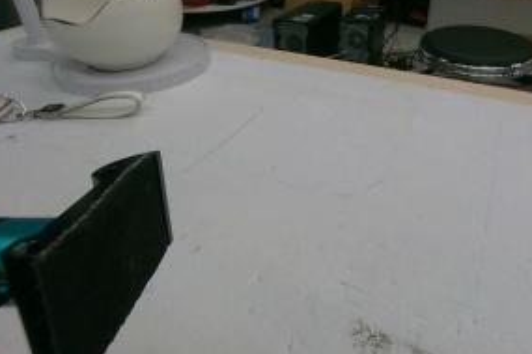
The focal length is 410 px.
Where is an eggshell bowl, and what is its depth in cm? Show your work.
Pixel: (111, 12)
Endpoints: (47, 29), (180, 2)
Apparent span = √((180 - 47)² + (29 - 2)²) = 136 px
True span ≈ 12.5 cm
Depth = focal length × true span / apparent span = 410 × 12.5 / 136 = 37.7 cm
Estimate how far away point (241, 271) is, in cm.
21.8
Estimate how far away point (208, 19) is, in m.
3.005
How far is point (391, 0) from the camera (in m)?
2.825
